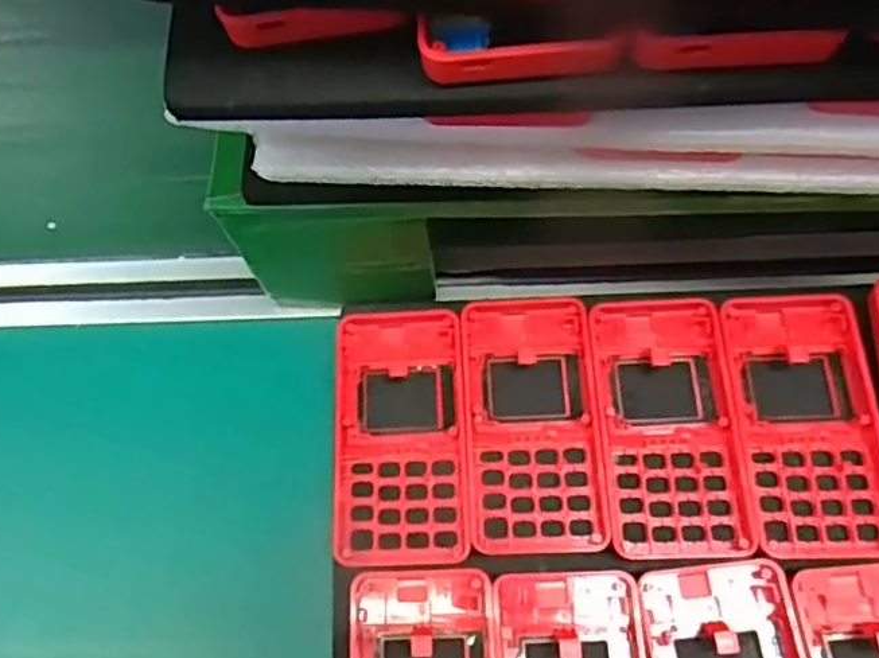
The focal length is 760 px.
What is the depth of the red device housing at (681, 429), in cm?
35.6
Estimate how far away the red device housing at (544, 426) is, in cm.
36.2
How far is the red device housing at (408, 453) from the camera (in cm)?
36.5
